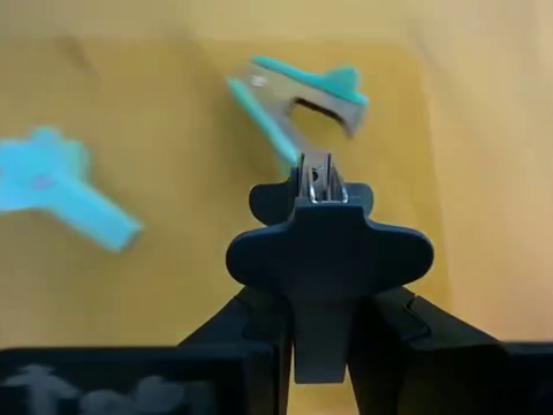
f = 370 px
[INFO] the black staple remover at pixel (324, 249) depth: 7.0 centimetres
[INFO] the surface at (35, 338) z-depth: 14.7 centimetres
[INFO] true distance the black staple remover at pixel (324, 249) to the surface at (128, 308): 11.3 centimetres
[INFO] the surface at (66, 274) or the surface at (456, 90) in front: The surface at (66, 274)
